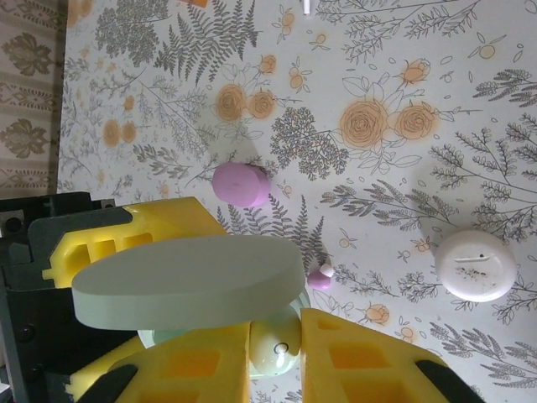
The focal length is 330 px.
Answer true or false: in the wrist camera view, the gripper is to the right of the tiny pink earbud @ <320, 280>.
False.
If the tiny pink earbud @ <320, 280> switched sides relative to the gripper, would it end up on the camera's right?
No.
